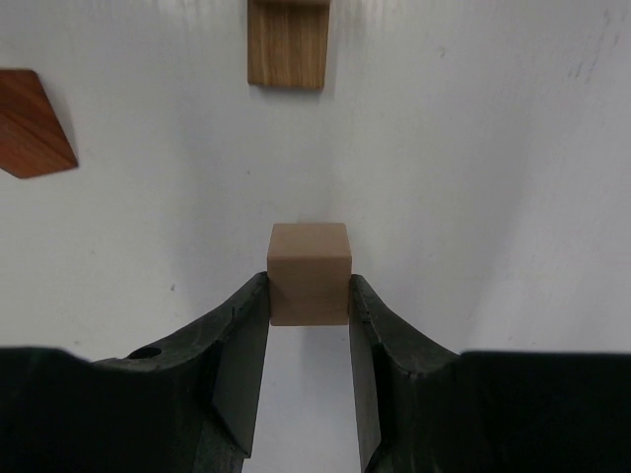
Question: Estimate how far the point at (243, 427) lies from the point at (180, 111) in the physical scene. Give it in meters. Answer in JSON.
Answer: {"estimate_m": 0.13}

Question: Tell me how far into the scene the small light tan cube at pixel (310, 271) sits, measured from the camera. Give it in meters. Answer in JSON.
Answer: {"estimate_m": 0.14}

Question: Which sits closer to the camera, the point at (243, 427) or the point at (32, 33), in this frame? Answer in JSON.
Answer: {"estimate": "point at (243, 427)"}

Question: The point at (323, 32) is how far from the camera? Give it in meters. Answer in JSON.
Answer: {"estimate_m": 0.14}

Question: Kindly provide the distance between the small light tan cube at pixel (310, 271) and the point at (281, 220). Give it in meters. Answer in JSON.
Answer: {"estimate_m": 0.05}

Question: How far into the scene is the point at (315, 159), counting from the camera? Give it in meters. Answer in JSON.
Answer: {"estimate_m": 0.17}

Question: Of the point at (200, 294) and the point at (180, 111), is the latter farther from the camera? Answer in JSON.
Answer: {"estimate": false}

